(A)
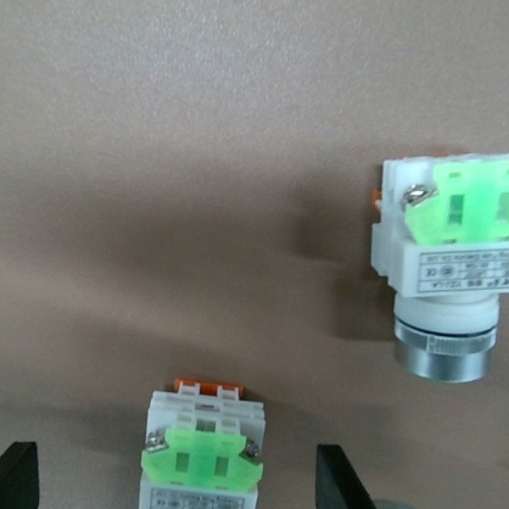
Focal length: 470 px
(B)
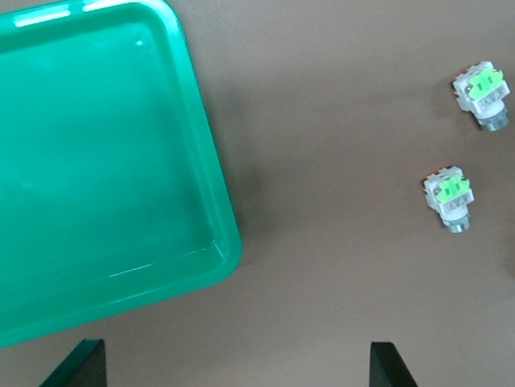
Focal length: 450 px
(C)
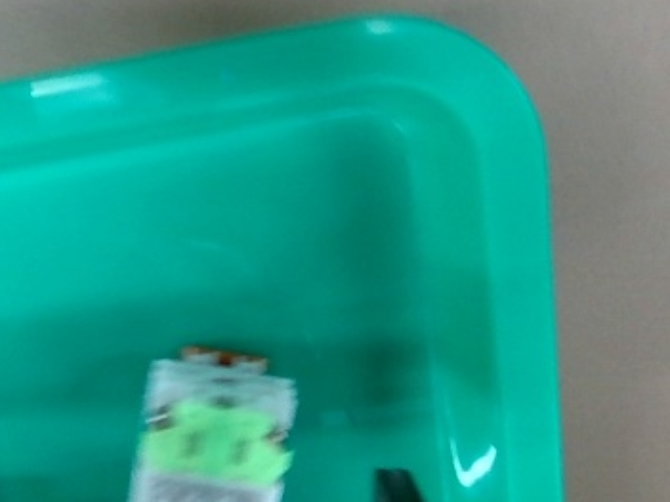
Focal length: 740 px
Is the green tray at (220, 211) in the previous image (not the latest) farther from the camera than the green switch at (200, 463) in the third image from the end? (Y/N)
Y
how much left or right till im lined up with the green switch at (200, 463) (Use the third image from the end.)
Right 0.3 inches
